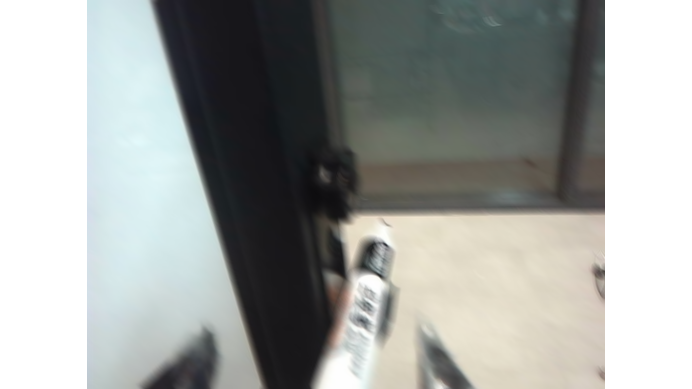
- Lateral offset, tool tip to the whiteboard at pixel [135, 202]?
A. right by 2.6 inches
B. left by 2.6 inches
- B
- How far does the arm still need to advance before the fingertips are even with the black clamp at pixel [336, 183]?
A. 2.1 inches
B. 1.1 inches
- B
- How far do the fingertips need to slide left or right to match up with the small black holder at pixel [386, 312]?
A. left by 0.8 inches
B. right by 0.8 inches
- B
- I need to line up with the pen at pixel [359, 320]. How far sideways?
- right by 0.4 inches
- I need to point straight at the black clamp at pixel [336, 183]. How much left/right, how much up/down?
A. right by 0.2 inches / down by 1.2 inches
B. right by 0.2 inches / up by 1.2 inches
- B
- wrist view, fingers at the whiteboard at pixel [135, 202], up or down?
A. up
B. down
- A
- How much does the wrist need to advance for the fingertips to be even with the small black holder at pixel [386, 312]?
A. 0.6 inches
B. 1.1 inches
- B
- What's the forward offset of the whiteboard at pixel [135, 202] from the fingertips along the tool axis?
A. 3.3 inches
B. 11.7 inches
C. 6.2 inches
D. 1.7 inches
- D
